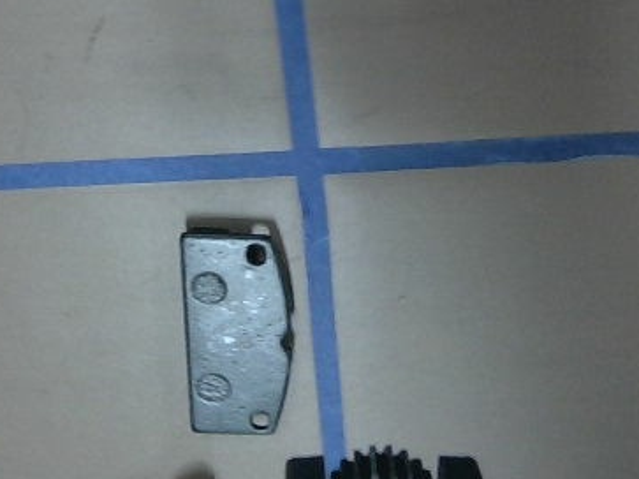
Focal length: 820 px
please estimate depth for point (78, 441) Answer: 0.355 metres
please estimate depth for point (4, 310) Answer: 0.331 metres
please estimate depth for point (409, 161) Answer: 0.301 metres
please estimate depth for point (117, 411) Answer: 0.348 metres
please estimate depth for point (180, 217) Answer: 0.312 metres
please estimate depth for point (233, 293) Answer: 0.314 metres
